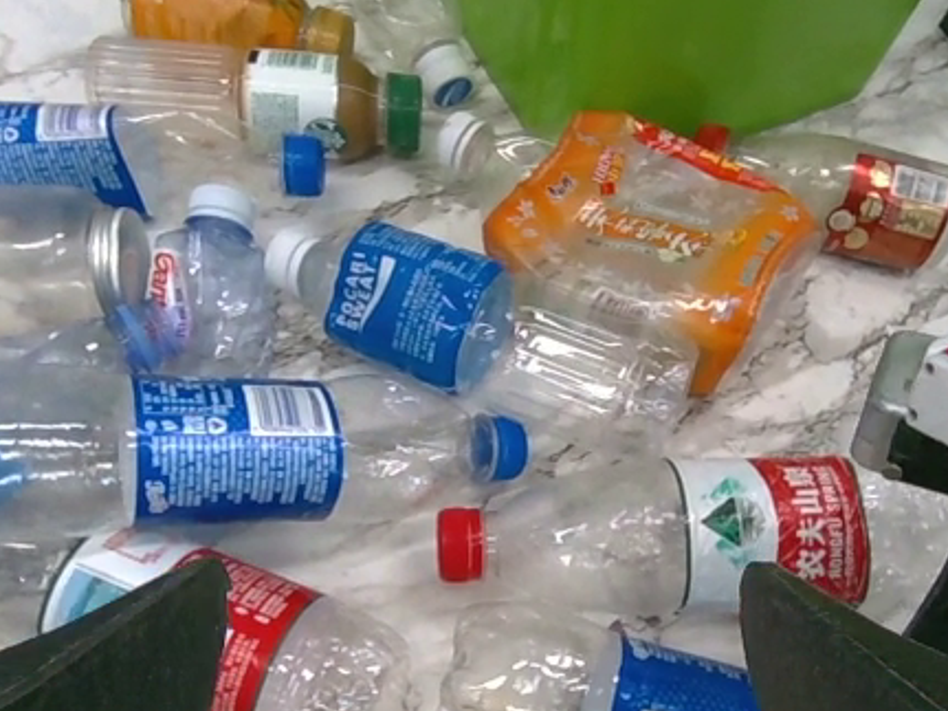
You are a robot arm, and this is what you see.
The label near (229,450) is at a depth of 31.8 centimetres.
Relative to the camera, the blue-labelled bottle near (423,307) sits at a depth of 38.2 centimetres.
I need to move sideways to line up with the label near (229,450), and the move is 10.1 centimetres left.
With respect to the gripper tips, the lateral displacement of the blue-labelled bottle near (423,307) is 3.7 centimetres left.
